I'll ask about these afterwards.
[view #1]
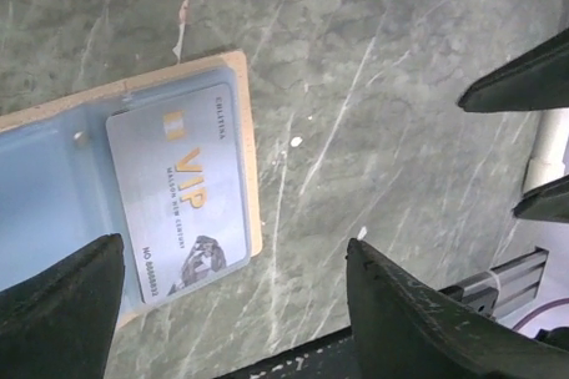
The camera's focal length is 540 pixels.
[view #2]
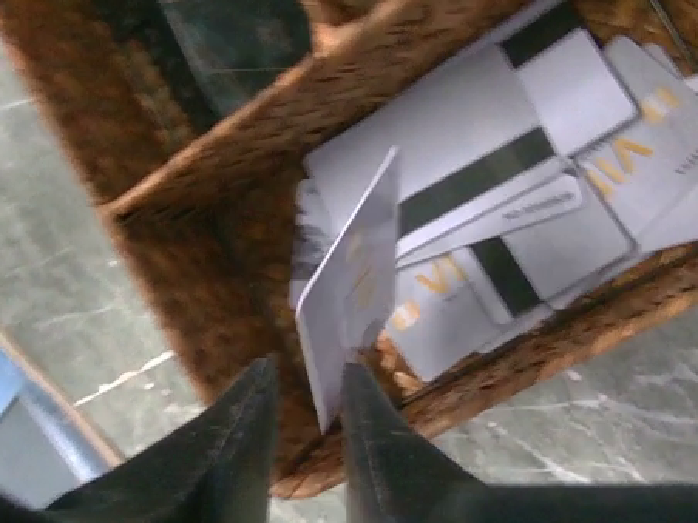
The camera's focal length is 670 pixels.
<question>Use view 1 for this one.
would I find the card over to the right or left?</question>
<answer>left</answer>
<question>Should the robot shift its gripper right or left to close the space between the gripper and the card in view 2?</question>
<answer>right</answer>
